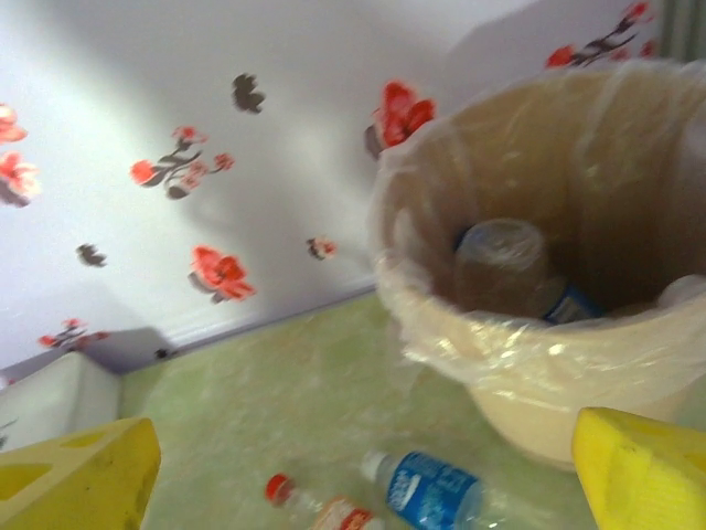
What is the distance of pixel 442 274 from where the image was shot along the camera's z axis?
13.39 inches

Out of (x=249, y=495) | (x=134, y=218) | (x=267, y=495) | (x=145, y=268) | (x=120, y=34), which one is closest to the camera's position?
(x=120, y=34)

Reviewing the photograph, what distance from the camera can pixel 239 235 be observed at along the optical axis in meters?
0.581

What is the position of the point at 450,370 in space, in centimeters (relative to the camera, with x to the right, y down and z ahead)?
(5.6, 6.2, 25.5)

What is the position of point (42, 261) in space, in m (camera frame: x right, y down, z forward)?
(-0.435, -0.006, 0.590)

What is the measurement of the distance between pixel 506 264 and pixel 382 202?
0.314 feet

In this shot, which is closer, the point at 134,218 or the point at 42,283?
the point at 134,218

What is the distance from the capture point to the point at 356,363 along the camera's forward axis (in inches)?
22.65

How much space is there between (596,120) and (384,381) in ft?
1.209

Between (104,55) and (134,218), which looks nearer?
(104,55)

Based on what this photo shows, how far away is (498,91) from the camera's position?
0.341 meters

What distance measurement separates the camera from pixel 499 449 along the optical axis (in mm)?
441

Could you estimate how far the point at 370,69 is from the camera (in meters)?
0.439

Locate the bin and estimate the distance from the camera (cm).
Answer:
(552,381), 21.1 cm

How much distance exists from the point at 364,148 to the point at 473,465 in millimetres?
366

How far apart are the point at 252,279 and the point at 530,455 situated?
1.403 feet

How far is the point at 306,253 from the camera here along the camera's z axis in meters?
0.611

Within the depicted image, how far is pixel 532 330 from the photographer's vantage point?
0.201 metres
